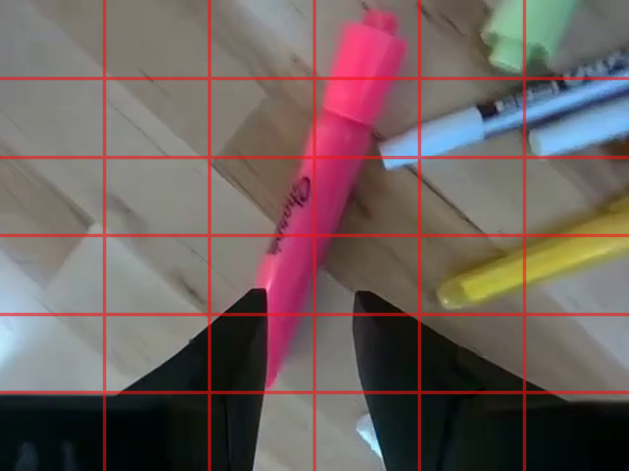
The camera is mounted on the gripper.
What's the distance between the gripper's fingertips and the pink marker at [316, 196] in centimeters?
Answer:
3.4 cm
